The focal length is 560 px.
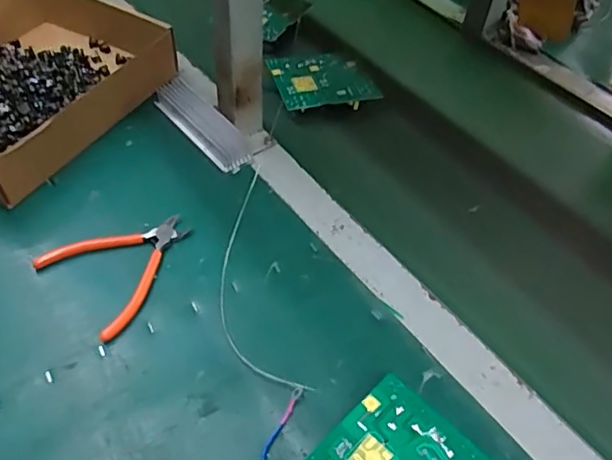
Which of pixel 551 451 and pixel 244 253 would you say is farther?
pixel 244 253

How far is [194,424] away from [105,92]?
15.55 inches

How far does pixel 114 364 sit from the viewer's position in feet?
1.633

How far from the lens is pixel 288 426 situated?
46.6 centimetres

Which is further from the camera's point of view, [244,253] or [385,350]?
[244,253]

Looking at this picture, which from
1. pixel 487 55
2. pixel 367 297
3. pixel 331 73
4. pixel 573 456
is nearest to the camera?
pixel 573 456

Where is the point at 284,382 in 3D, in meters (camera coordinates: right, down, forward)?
(-0.018, 0.133, 0.489)

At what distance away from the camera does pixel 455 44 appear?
2.982 feet

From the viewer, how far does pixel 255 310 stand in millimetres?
542

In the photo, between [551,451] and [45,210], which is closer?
[551,451]

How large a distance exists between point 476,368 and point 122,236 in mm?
370

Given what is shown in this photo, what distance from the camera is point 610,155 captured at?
0.768 m

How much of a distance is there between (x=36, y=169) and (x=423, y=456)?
508 millimetres

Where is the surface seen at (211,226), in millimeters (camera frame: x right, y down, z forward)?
(-101, -3, 597)

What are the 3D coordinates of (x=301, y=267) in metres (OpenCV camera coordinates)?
(-0.005, 0.038, 0.572)

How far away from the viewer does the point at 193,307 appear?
1.748ft

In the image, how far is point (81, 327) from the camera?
0.512 metres

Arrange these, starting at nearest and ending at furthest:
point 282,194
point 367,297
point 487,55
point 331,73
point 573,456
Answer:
point 573,456 < point 367,297 < point 282,194 < point 331,73 < point 487,55

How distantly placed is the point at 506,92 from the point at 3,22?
2.367 ft

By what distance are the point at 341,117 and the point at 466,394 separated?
0.390m

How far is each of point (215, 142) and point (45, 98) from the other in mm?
214

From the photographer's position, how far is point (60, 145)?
0.623 m

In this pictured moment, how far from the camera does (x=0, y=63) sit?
68.7 centimetres
